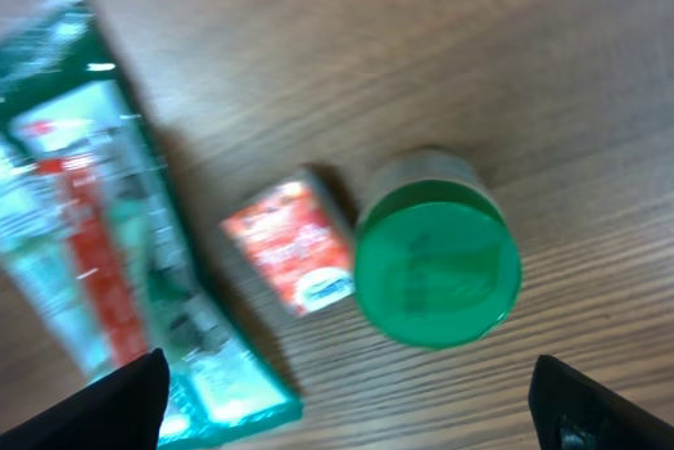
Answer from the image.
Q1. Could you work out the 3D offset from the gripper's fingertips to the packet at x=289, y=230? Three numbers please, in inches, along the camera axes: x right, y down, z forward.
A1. (-1.2, -1.2, 5.0)

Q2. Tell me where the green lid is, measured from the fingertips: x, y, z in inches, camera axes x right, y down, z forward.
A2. (1.3, -0.9, 2.4)

